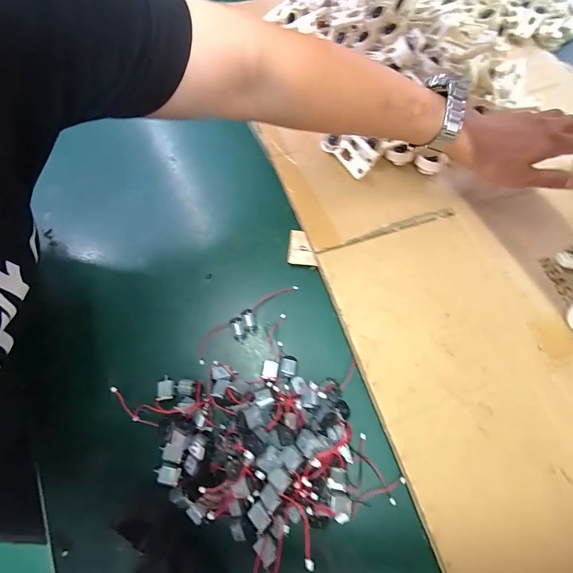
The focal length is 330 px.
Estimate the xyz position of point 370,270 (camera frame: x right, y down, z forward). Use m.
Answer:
(0.101, -0.021, 0.407)

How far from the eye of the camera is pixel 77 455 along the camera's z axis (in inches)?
14.75

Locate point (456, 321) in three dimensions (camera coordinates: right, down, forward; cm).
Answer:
(19.5, 3.9, 39.4)

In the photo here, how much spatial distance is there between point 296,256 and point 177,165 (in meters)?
0.240

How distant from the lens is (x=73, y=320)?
1.409ft

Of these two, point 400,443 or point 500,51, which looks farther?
point 500,51

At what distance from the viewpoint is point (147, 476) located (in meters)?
0.372

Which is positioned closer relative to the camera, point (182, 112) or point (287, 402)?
point (182, 112)

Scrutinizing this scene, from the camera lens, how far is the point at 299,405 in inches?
14.49

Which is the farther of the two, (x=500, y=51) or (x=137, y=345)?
(x=500, y=51)

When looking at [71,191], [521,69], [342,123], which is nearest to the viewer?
[342,123]

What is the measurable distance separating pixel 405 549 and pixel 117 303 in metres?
0.427

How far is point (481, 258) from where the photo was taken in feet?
1.396

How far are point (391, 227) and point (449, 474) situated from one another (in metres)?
0.275

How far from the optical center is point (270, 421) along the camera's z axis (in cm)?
33.7

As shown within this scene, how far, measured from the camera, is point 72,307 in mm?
433

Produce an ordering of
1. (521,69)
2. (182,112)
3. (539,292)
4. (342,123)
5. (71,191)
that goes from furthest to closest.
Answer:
(521,69), (71,191), (539,292), (342,123), (182,112)

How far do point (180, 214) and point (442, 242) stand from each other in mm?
361

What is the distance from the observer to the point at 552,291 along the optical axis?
16.37 inches

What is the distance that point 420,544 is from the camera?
363 mm

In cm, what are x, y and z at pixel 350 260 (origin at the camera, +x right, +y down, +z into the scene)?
(7.8, -3.3, 41.1)

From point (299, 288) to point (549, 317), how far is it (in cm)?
29.6

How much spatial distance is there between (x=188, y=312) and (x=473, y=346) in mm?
339
